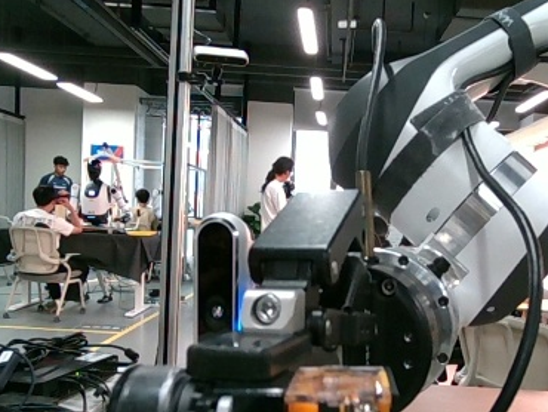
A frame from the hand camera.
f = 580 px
Please tell me the depth of the spot at (x=381, y=125) as seen from the camera. No need to be exact. Answer in a sentence.
From the look of it, the spot at (x=381, y=125) is 387 mm from the camera.

Please tell me the depth of the spot at (x=483, y=279) as seen from the camera. No need to be exact. Answer in a sentence.
From the look of it, the spot at (x=483, y=279) is 336 mm from the camera.

Please tell me the depth of the spot at (x=480, y=174) as seen from the camera. No need to be exact. Answer in a sentence.
From the look of it, the spot at (x=480, y=174) is 334 mm from the camera.

Please tell me the depth of the spot at (x=488, y=226) as seen from the camera. No need to be exact. Answer in a sentence.
From the look of it, the spot at (x=488, y=226) is 336 mm from the camera.

Please tell me the depth of the spot at (x=371, y=356) as seen from the camera. No need to be exact. Answer in a sentence.
From the look of it, the spot at (x=371, y=356) is 278 mm from the camera.

Please tell me the depth of the spot at (x=442, y=86) as seen from the camera. No need to be exact. Answer in a sentence.
From the look of it, the spot at (x=442, y=86) is 394 mm from the camera.

The spot at (x=442, y=276) — depth? No need to be exact. Answer in a sentence.
The estimated depth of the spot at (x=442, y=276) from the camera is 332 mm.

In three-dimensional space, how far apart are the spot at (x=483, y=279) and the spot at (x=381, y=125)? No need to be exact. Answer in a sentence.
The spot at (x=483, y=279) and the spot at (x=381, y=125) are 123 mm apart.

